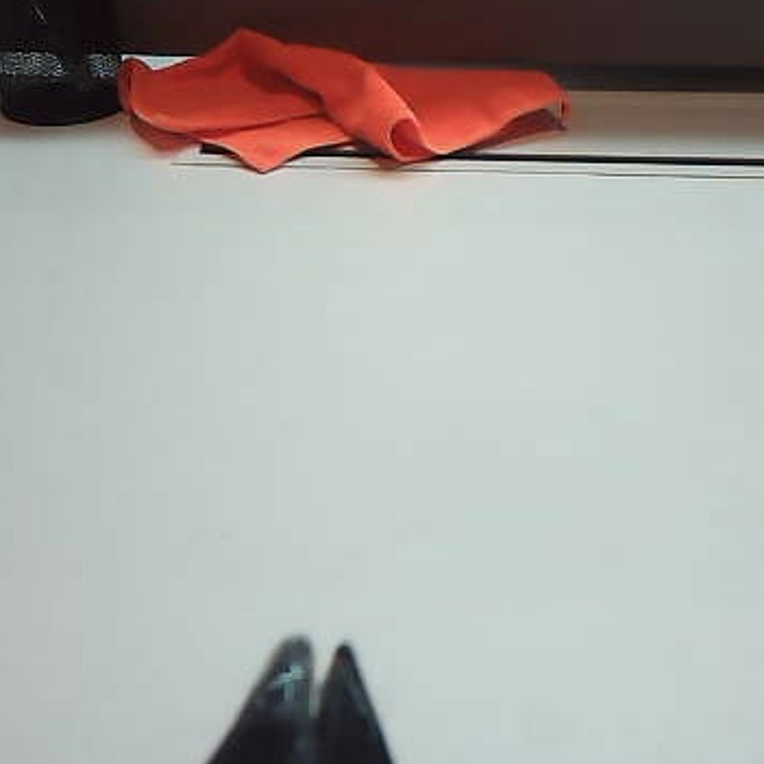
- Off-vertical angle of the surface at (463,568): 90°
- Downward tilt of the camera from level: 35°
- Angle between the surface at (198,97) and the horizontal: 6°
